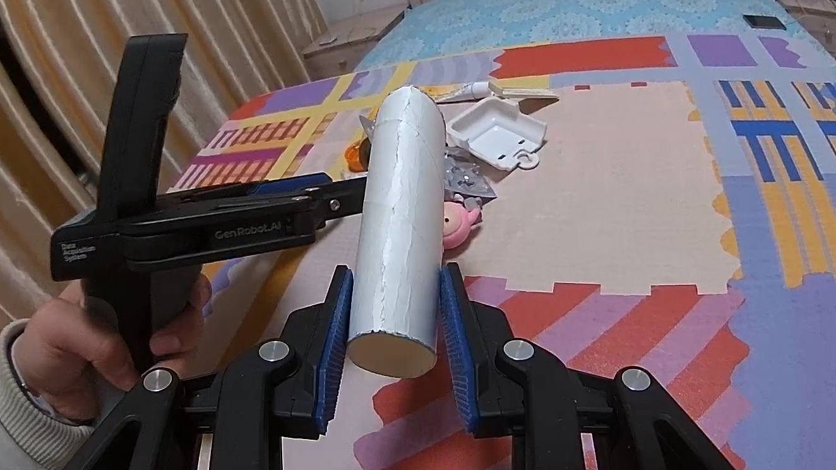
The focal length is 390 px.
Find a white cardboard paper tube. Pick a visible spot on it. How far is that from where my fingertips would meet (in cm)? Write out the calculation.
Where the fingertips would meet: pixel (406, 295), depth ≈ 12.9 cm
White cardboard paper tube: pixel (400, 215), depth ≈ 11.9 cm
Ahead = object depth - fingertip depth = 11.9 - 12.9 = -1.0 cm
Right of the fingertips ≈ -0.2 cm
Down from the fingertips ≈ -2.8 cm
Straight-line distance = √(ahead² + right² + down²) = √((-1.0)² + (-0.2)² + (-2.8)²) = 3.0 cm
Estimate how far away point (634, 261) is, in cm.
14.9
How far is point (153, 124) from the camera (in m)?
0.14
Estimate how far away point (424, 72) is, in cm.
35.0
